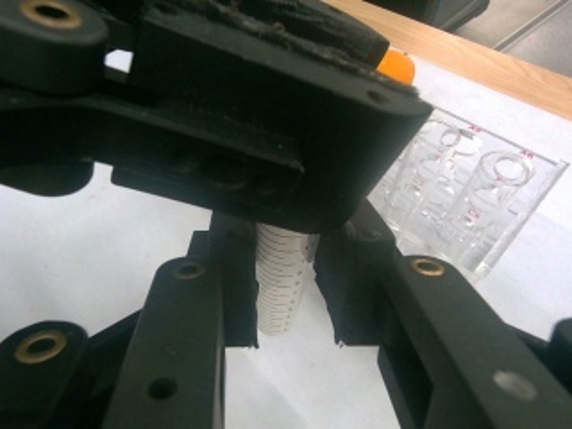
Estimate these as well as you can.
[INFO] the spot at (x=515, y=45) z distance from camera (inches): 69.8
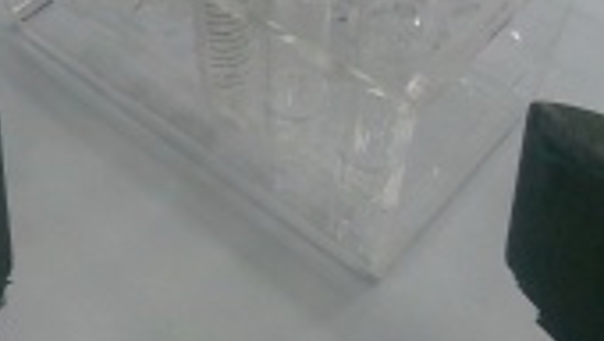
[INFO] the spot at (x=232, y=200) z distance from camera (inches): 8.6
